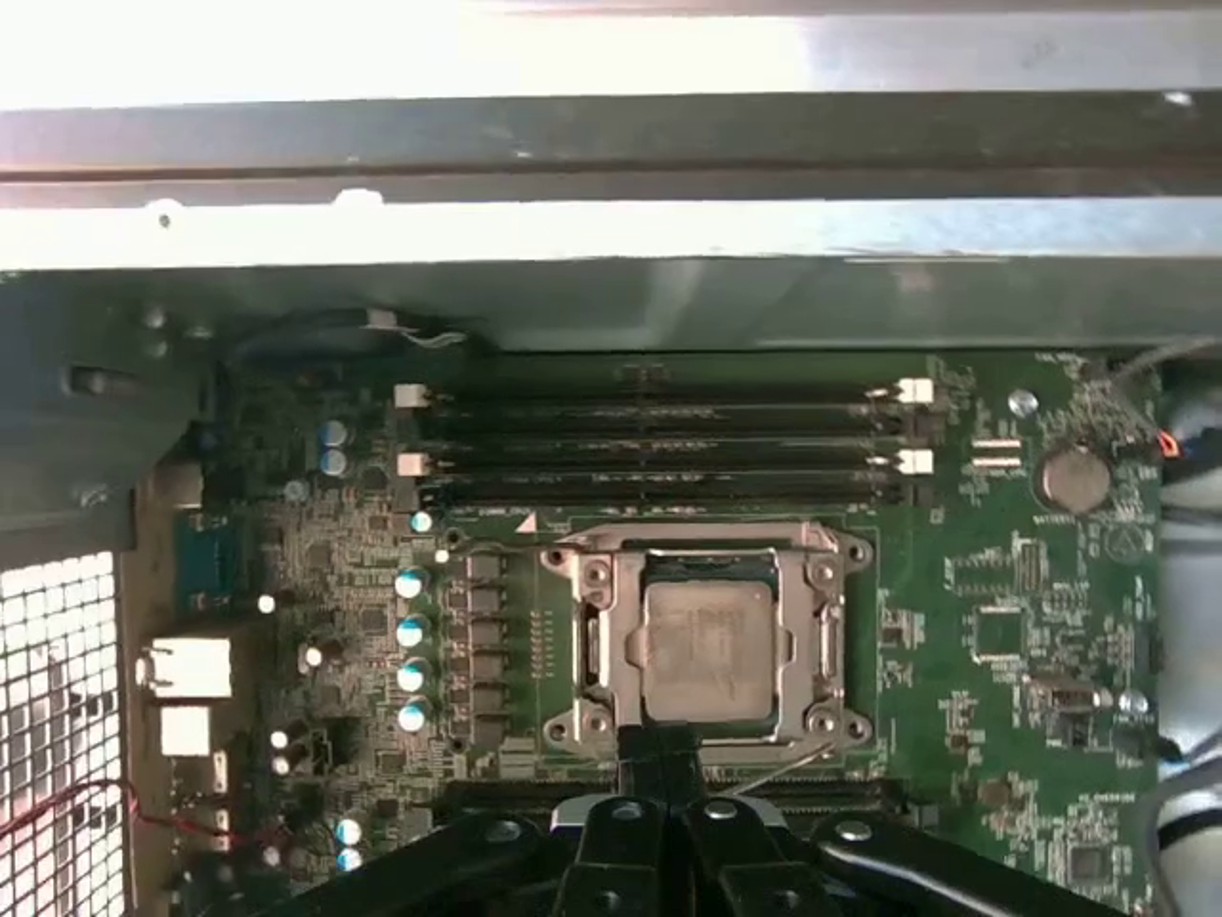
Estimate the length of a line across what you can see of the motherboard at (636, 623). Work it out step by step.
Physical span ≈ 29.9 cm
Opposite edges: (185, 615), (1155, 633)
Span in the image = sqrt((1155 - 185)^2 + (633 - 615)^2) = 970 px
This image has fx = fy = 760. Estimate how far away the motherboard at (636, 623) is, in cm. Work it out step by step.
Distance from the camera = focal length * physical span / span in the image = 760 * 29.9 / 970 = 23.4 cm
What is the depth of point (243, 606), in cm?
23.4
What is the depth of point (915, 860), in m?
0.100
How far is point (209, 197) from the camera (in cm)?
8.8
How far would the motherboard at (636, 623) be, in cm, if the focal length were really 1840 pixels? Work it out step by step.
Distance from the camera = focal length * physical span / span in the image = 1840 * 29.9 / 970 = 56.7 cm
